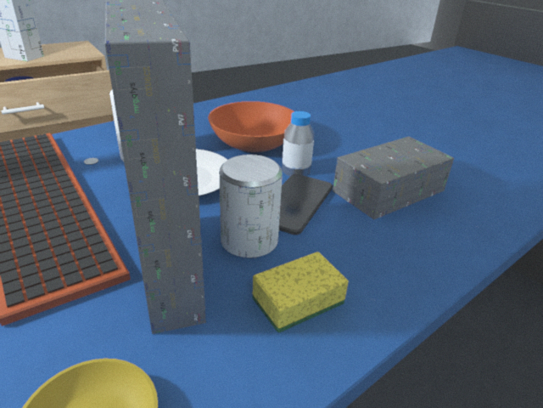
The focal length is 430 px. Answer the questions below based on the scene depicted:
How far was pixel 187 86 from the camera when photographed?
0.31 m

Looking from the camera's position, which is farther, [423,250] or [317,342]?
[423,250]

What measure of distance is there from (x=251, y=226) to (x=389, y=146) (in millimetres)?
303

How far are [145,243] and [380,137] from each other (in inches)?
24.22

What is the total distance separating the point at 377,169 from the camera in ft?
2.02

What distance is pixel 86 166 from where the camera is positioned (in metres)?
0.71

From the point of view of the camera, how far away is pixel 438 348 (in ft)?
4.45

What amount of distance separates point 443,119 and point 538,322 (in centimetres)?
94.5

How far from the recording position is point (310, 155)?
698mm

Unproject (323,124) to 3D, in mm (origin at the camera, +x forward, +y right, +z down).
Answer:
(903, 110, -167)

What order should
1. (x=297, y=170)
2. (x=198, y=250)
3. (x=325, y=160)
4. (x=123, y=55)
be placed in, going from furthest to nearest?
1. (x=325, y=160)
2. (x=297, y=170)
3. (x=198, y=250)
4. (x=123, y=55)

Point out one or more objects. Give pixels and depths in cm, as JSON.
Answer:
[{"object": "can", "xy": [249, 205], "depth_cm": 48.4}, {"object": "box", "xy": [391, 176], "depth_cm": 60.0}, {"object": "keyboard", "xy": [48, 233], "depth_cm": 52.9}]

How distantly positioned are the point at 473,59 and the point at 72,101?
1283 mm

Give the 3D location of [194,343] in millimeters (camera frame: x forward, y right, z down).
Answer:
(422, -76, 138)

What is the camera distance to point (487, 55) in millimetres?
1482

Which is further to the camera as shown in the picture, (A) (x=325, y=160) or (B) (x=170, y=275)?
(A) (x=325, y=160)

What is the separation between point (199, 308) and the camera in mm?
429

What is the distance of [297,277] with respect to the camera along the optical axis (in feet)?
1.50
